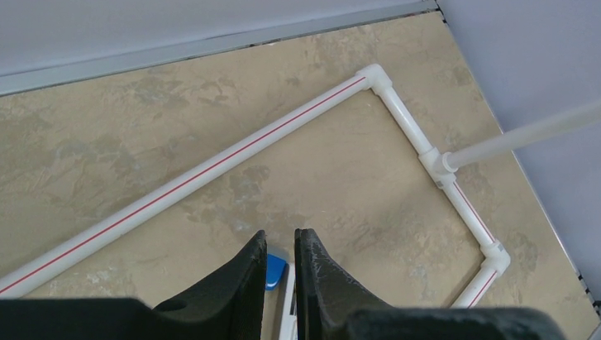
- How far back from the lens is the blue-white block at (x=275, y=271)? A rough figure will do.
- around 17 inches
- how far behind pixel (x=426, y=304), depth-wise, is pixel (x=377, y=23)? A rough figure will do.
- around 5 inches
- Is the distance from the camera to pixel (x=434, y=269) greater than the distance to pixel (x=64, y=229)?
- yes
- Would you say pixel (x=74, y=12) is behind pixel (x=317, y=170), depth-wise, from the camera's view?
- no
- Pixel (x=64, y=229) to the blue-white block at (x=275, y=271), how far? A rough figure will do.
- around 9 inches
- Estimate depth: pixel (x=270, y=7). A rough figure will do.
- around 21 inches
